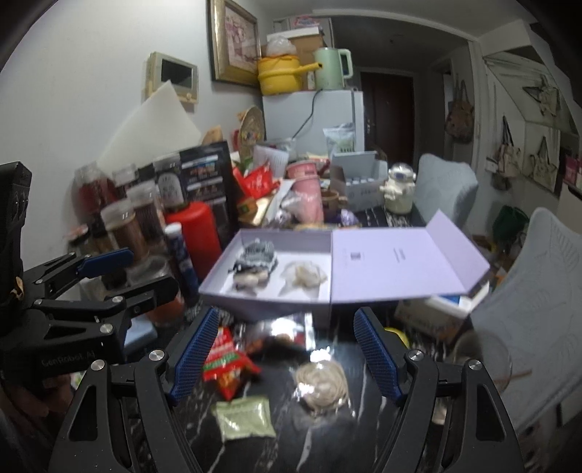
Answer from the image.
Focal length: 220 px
distance camera the point at (108, 271)
Answer in millimeters. Leave out the unit.
Answer:
157
distance camera the point at (266, 197)
Answer in millimeters. Leave out the unit.
Answer:
609
distance camera the point at (270, 125)
Answer in millimeters. Leave out the unit.
Answer:
1047
distance camera the point at (384, 83)
Answer in millimeters. Leave out the unit.
Answer:
2701
distance camera the point at (451, 263)
Answer in millimeters. Leave out the unit.
Answer:
321
distance camera the point at (458, 311)
Answer in millimeters. Leave out the unit.
Answer:
244
